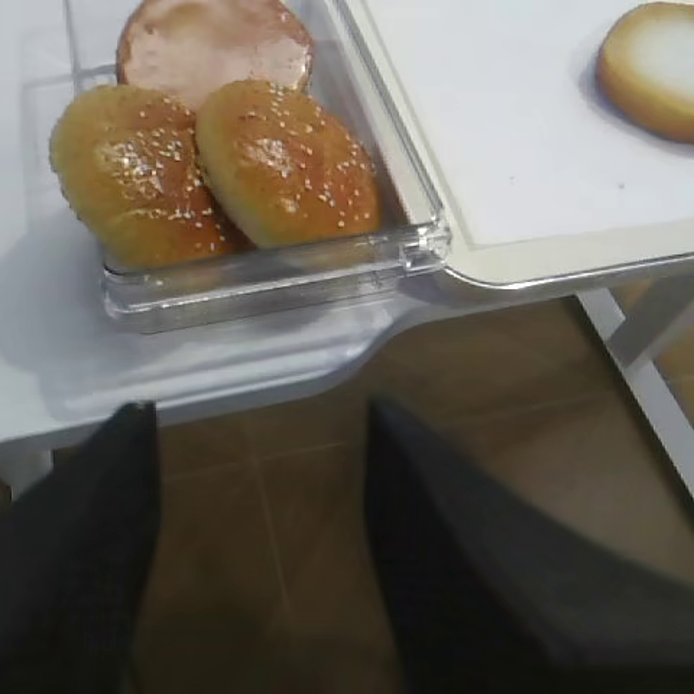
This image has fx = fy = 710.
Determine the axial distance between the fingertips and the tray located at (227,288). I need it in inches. About 5.6 inches, forward only.
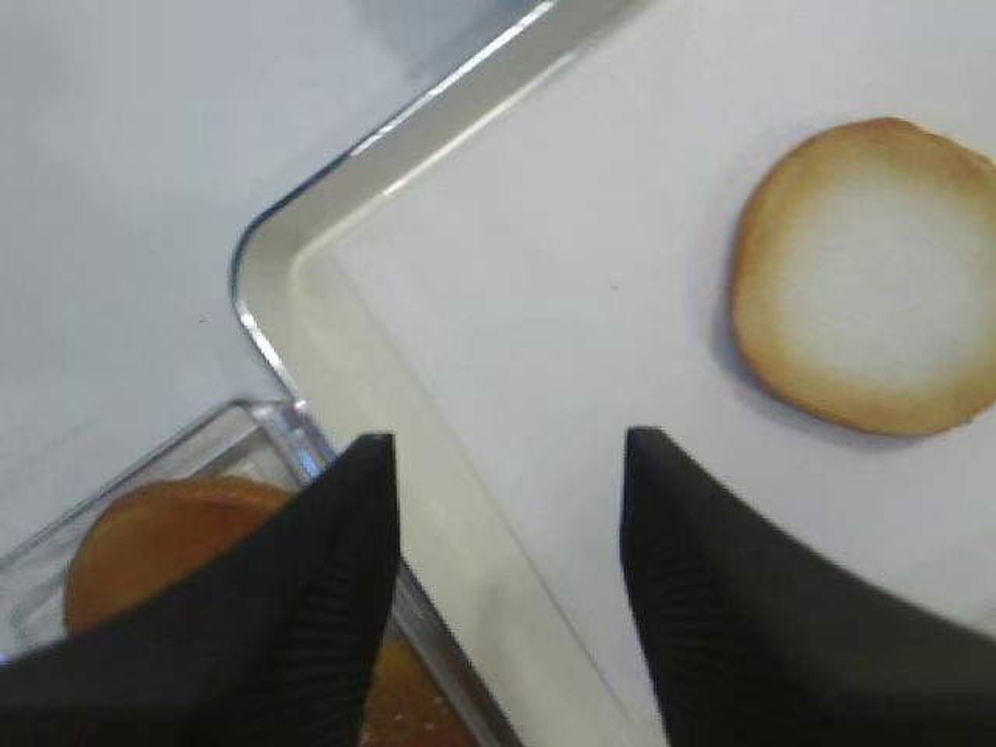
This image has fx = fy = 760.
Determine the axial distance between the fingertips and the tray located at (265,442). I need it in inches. About 4.8 inches, forward only.
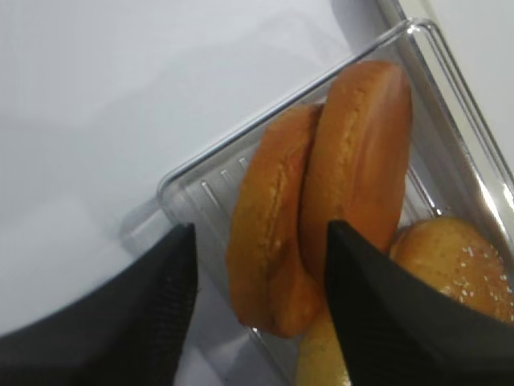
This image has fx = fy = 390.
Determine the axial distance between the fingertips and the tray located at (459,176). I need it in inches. About 3.4 inches, forward only.
